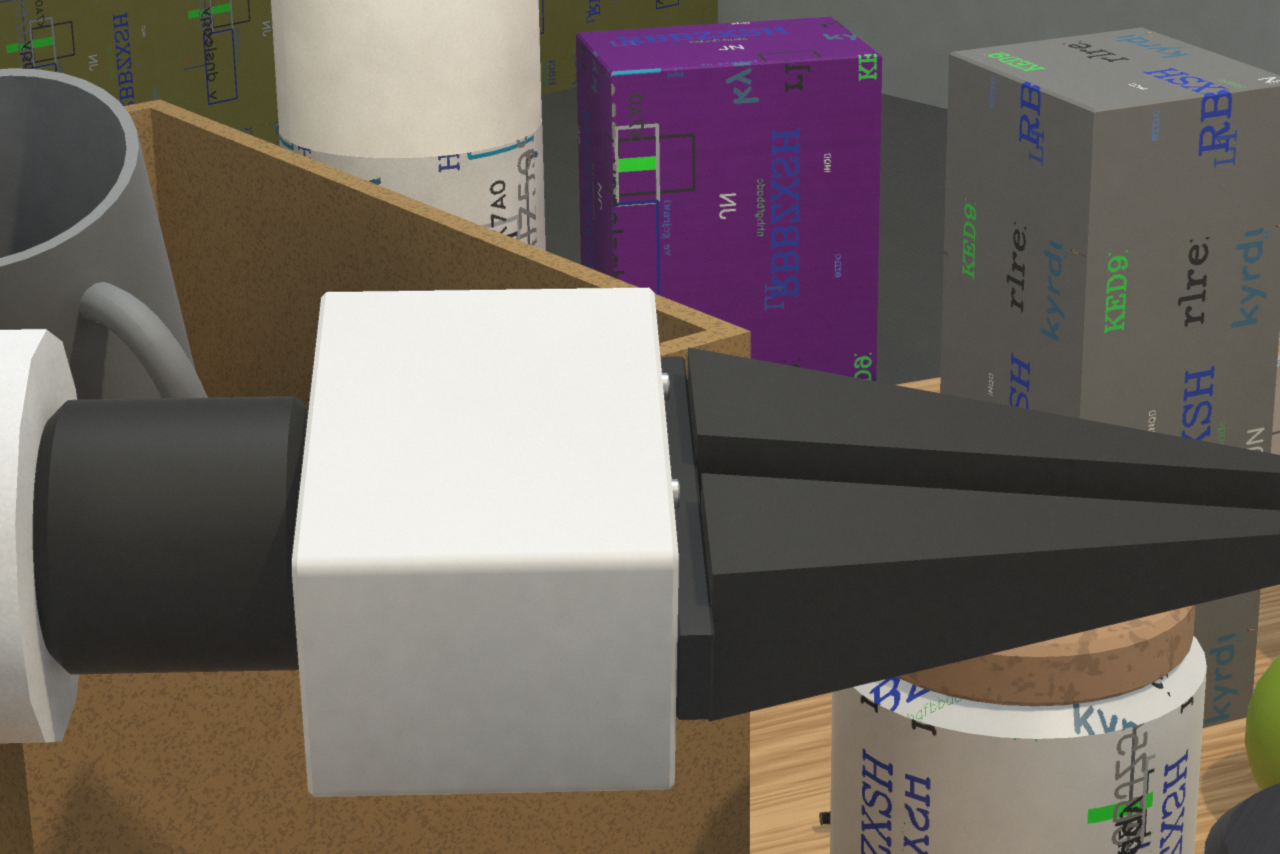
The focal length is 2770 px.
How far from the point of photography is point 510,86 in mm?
897

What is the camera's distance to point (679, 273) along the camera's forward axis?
0.954 m

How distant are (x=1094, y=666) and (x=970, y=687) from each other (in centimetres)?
2.7

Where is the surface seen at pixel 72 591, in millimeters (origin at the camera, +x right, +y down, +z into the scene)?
(-94, 27, 460)

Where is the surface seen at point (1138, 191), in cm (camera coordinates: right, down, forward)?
(13.9, -6.5, 76.9)

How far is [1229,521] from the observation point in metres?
0.477

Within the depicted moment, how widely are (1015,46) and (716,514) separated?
0.395 metres

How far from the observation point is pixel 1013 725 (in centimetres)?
60.1

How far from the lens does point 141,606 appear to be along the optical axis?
1.514 ft

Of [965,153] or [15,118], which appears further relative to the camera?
[965,153]

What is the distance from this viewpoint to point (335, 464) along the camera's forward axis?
1.501 feet

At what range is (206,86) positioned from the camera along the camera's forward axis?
157.65 inches

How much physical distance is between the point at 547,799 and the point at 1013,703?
135mm

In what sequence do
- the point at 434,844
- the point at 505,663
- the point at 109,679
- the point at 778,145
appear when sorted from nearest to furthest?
the point at 505,663, the point at 109,679, the point at 434,844, the point at 778,145

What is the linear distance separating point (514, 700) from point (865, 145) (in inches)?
20.92

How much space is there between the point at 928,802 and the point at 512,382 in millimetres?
183

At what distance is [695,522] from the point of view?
1.548ft

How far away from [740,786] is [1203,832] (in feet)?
0.492

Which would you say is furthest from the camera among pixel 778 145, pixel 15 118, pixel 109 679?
pixel 778 145

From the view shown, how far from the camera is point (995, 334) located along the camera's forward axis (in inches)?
32.32

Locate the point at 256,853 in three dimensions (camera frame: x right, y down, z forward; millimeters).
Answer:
(-87, 97, 631)

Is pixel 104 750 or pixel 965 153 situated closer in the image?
pixel 104 750
